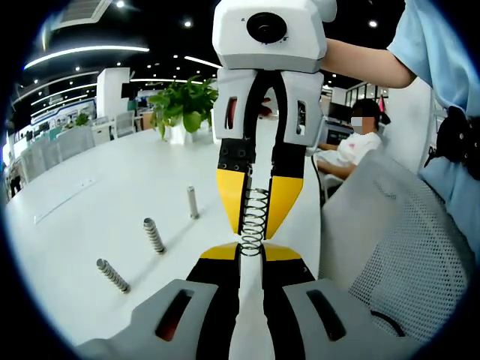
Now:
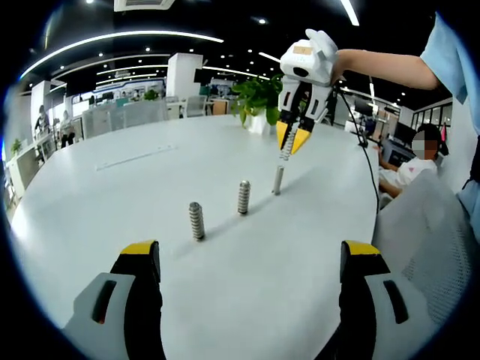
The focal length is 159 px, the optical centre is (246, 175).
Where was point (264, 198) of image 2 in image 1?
[182, 225]
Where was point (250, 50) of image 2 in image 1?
[175, 56]
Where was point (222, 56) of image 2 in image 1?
[148, 66]
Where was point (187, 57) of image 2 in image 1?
[114, 72]
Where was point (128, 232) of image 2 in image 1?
[70, 291]
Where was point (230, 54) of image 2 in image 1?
[156, 62]
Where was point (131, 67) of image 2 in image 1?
[63, 90]
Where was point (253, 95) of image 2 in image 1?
[169, 104]
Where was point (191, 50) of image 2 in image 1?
[119, 64]
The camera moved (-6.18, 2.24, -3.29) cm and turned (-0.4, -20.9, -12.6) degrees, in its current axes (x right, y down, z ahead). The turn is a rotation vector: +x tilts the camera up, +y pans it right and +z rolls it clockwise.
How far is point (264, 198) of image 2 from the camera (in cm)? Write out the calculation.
Match in image 1: (182, 225)
Lens distortion: too large to triangulate
Depth by eye ≈ 29.2 cm
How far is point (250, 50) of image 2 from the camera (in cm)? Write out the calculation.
Match in image 1: (175, 56)
Lens distortion: too large to triangulate
Depth by eye ≈ 415.2 cm
